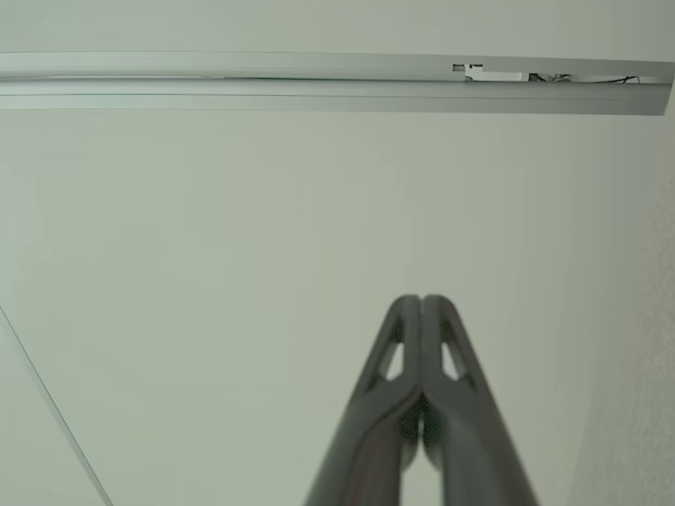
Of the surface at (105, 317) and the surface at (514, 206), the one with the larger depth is the surface at (105, 317).
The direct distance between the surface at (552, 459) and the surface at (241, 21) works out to 92.6cm.
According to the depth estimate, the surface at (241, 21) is 65.3cm from the camera.
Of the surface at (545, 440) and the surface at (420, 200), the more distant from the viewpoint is the surface at (545, 440).
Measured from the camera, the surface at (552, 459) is 98.5cm away.
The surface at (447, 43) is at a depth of 62.3cm.
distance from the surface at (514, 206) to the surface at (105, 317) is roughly 67.3cm
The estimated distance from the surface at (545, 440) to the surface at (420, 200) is 57.0cm.
